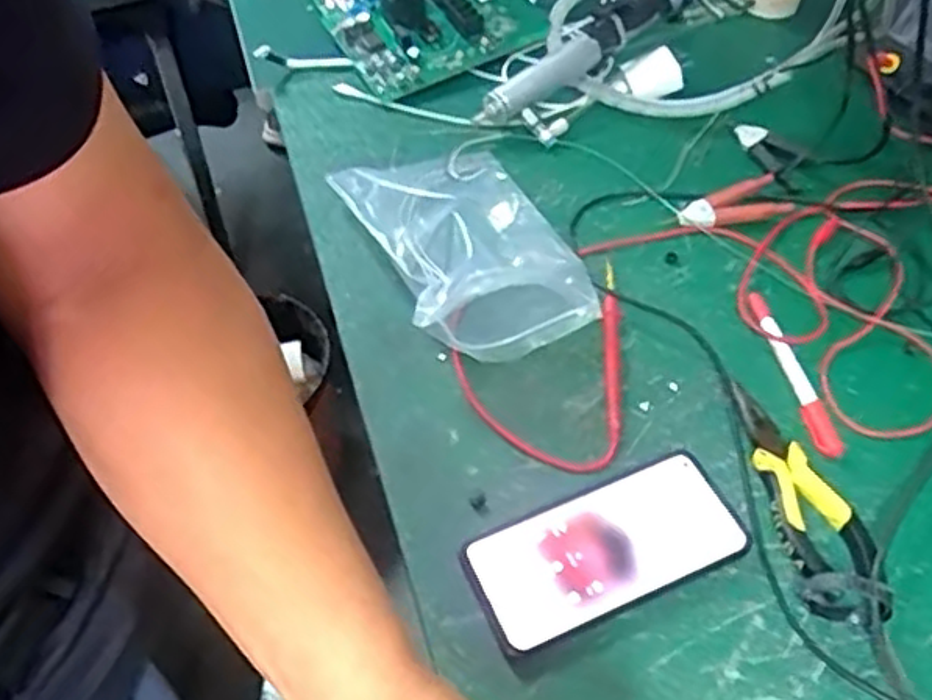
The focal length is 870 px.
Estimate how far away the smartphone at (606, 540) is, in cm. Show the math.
Opposite edges: (483, 604), (719, 494)
Real size across the view: about 15.5 cm
Size in pixels = sqrt((719 - 483)^2 + (604 - 494)^2) = 260 px
Depth = focal length * real size / size in pixels = 870 * 15.5 / 260 = 51.9 cm
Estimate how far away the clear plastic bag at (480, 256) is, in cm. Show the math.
Opposite edges: (326, 176), (599, 316)
Real size across the view: about 23.2 cm
Size in pixels = sqrt((599 - 326)^2 + (316 - 176)^2) = 307 px
Depth = focal length * real size / size in pixels = 870 * 23.2 / 307 = 65.7 cm
